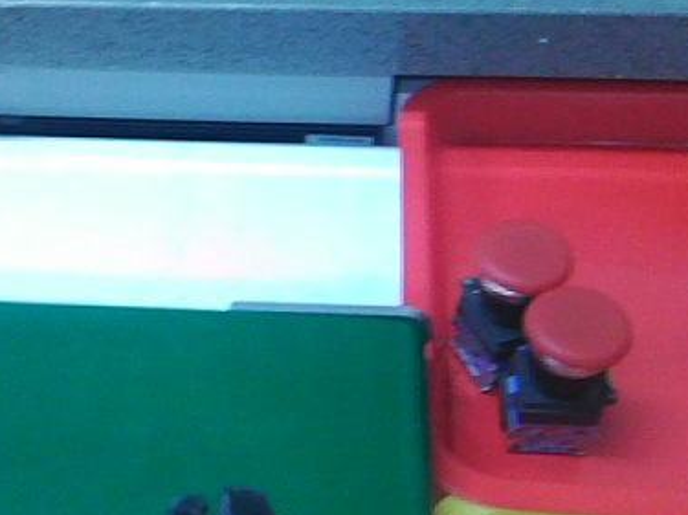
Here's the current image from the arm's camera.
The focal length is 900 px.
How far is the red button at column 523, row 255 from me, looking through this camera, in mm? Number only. 361
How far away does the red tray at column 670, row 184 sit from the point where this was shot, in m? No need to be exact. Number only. 0.48
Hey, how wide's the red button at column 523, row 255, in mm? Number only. 36
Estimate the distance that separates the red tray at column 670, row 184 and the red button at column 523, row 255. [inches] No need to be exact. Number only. 7
